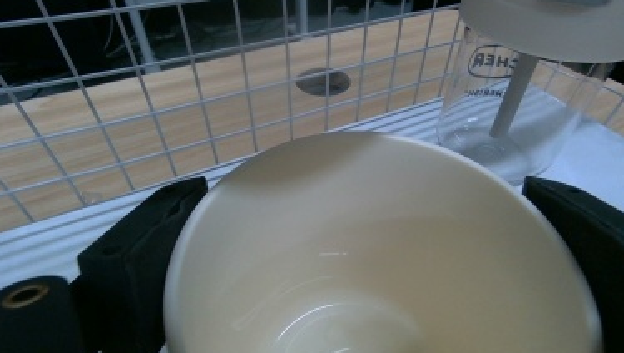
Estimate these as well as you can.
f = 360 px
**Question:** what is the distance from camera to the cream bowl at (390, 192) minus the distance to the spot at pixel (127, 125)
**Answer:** -168 mm.

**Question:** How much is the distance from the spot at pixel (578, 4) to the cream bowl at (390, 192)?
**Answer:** 106 mm.

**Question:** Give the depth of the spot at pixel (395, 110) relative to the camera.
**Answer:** 264 mm.

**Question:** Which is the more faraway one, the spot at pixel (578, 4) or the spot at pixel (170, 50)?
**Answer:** The spot at pixel (170, 50).

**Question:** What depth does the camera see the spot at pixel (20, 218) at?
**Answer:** 211 mm.

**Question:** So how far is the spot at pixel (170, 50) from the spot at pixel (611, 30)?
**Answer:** 1810 mm.

